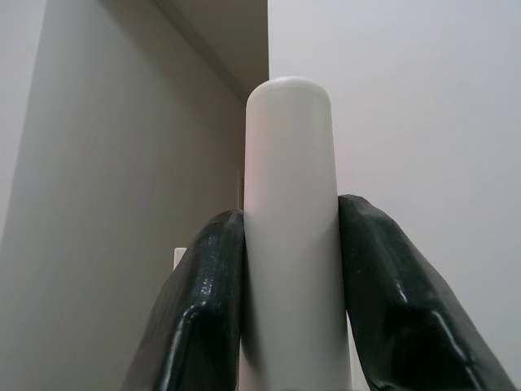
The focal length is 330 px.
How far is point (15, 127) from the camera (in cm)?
75.2
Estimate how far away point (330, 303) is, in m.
0.08
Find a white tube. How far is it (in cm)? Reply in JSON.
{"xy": [299, 345], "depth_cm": 7.4}
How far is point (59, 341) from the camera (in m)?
0.77
